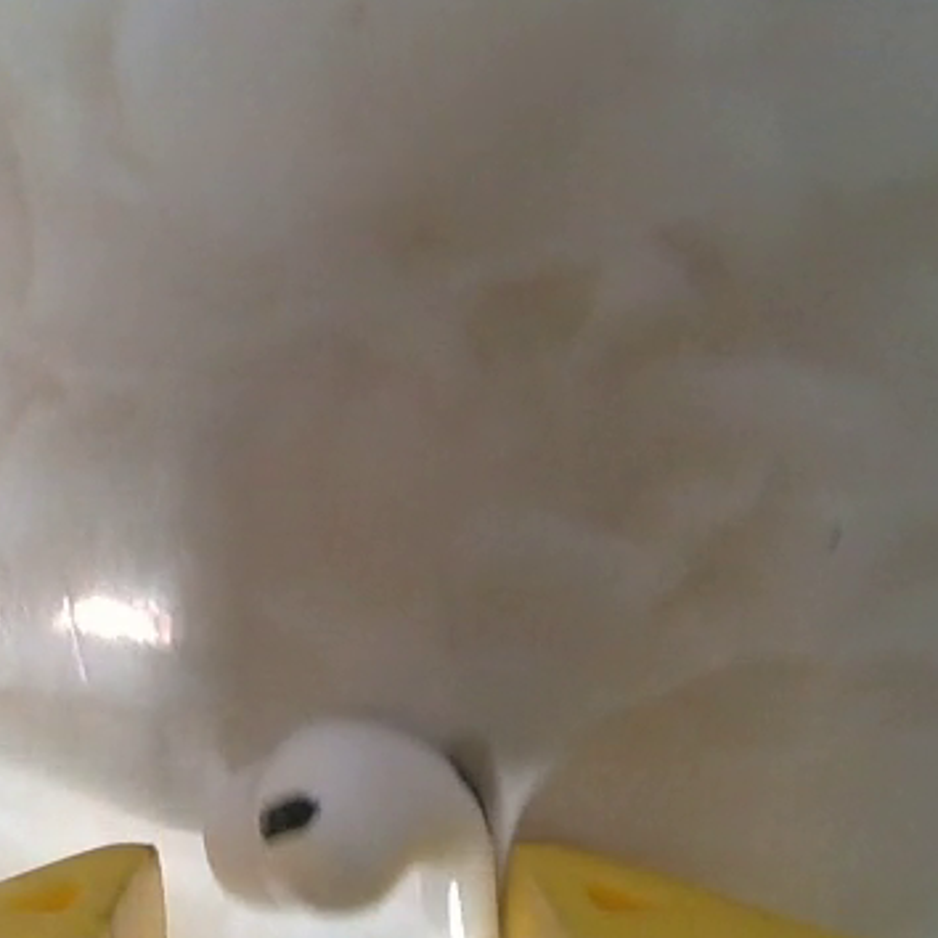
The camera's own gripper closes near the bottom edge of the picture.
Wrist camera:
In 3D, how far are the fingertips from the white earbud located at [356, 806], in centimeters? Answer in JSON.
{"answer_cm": 1.6}
